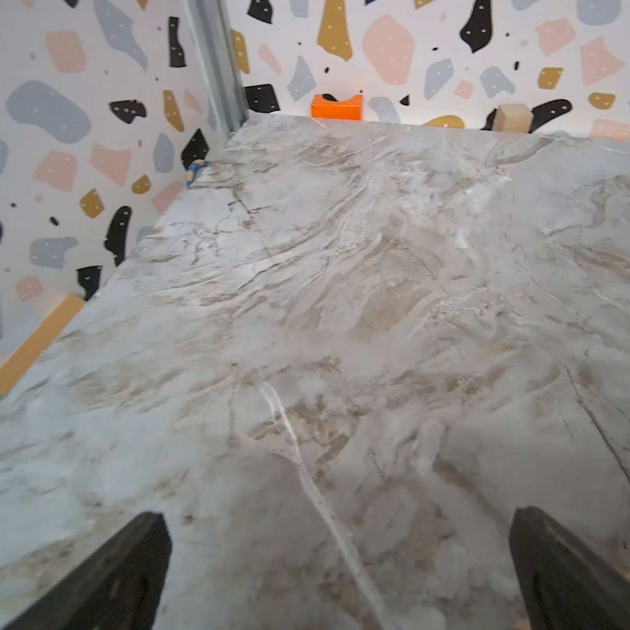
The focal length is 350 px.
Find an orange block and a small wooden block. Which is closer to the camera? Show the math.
Orange block: pixel (345, 110), depth ≈ 41.4 cm
Small wooden block: pixel (19, 357), depth ≈ 25.7 cm
Depths: 25.7 < 41.4
Closer to the camera: small wooden block
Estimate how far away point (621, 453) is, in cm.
17.8
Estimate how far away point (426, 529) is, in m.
0.16
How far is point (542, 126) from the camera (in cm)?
40.0
